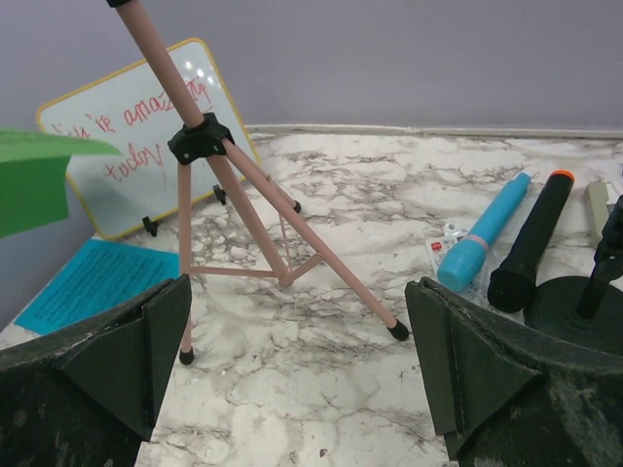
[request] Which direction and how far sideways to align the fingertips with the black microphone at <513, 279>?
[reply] 23.3 cm right
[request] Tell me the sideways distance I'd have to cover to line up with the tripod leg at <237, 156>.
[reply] 6.7 cm left
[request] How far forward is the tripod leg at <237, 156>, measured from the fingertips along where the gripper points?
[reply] 21.1 cm
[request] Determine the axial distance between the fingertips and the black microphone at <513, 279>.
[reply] 15.8 cm
